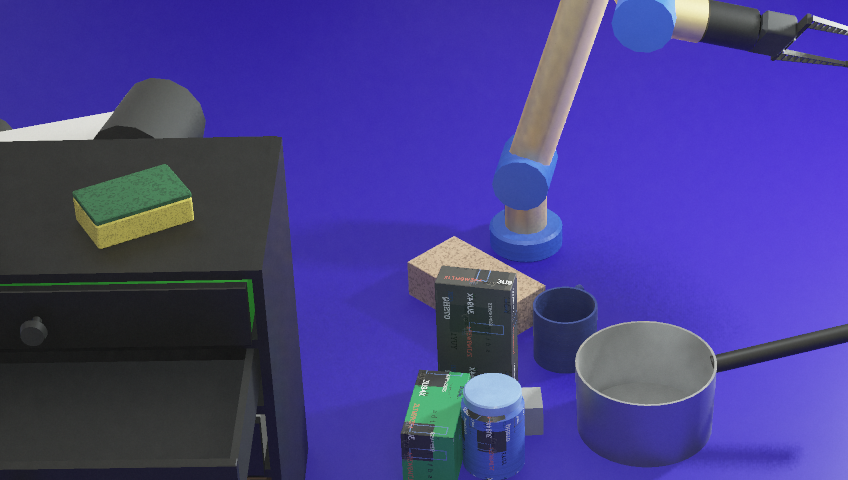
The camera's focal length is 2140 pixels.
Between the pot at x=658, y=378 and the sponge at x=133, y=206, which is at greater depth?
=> My answer is the pot.
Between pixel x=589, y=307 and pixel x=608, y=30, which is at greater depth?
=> My answer is pixel x=608, y=30.
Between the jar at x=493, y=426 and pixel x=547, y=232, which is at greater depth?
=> My answer is pixel x=547, y=232.
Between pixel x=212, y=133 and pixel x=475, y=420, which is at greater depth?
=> My answer is pixel x=212, y=133.
